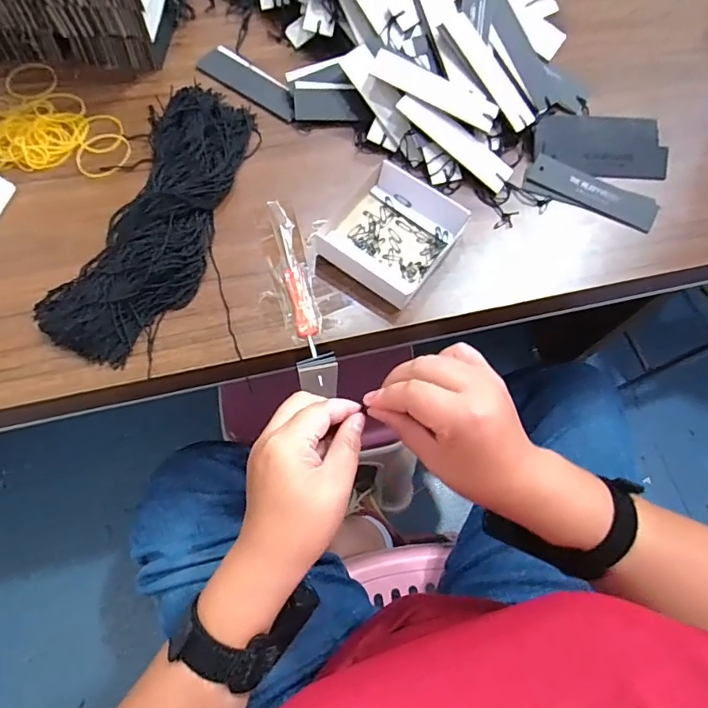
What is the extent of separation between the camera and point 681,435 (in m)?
1.169

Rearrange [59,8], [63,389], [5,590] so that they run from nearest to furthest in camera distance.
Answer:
1. [63,389]
2. [59,8]
3. [5,590]

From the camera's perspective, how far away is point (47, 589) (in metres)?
1.004

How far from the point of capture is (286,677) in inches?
17.71

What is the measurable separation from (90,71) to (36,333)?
1.000ft

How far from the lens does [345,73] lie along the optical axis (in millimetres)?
483

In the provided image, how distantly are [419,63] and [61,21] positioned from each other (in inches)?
13.64

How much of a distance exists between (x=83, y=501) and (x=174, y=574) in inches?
27.27

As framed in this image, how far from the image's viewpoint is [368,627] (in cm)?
45.5

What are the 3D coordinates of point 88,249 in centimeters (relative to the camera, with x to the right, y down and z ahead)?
(-23.3, -9.1, 43.1)

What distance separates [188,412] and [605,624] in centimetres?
90.9

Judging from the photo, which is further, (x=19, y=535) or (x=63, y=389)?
(x=19, y=535)

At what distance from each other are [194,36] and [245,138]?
16.5 centimetres

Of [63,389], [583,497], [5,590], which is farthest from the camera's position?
[5,590]

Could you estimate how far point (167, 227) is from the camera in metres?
0.412

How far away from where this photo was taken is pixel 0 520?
3.408ft

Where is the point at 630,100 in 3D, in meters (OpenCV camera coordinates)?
(0.296, -0.272, 0.527)

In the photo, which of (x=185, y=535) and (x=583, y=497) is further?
(x=185, y=535)

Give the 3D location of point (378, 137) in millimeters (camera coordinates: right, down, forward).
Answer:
(24, -215, 487)

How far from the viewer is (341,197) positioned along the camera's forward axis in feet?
1.511

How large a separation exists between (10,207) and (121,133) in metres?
0.125

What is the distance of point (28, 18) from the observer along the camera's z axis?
473 millimetres

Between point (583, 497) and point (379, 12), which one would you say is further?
point (379, 12)
